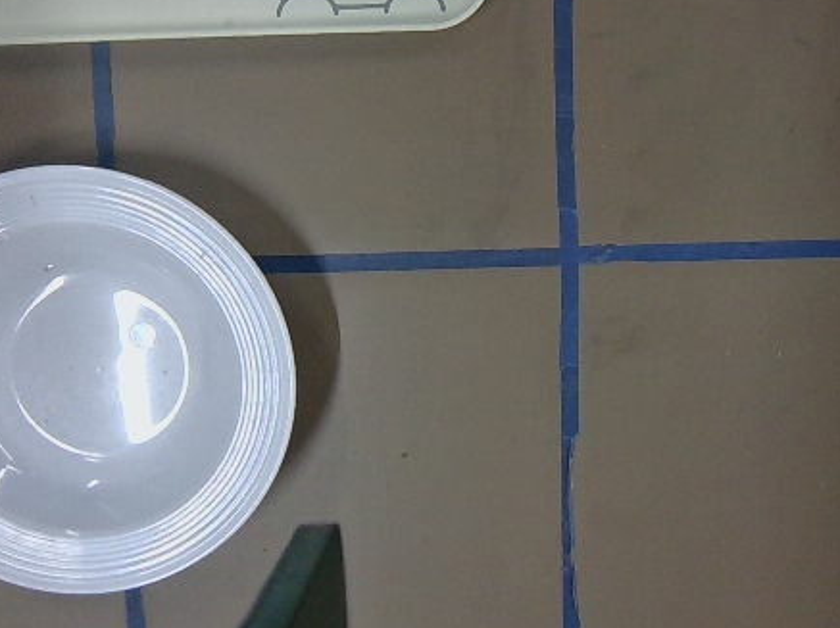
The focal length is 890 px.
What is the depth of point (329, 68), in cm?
47.4
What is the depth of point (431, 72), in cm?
47.7
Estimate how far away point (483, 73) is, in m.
0.479
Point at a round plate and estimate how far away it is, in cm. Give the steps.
Location: (110, 381)
Edges: (109, 171), (109, 590)
Apparent span = 590 - 171 = 419 px
Physical span ≈ 22.2 cm
Distance = focal length × physical span / apparent span = 890 × 22.2 / 419 = 47.2 cm
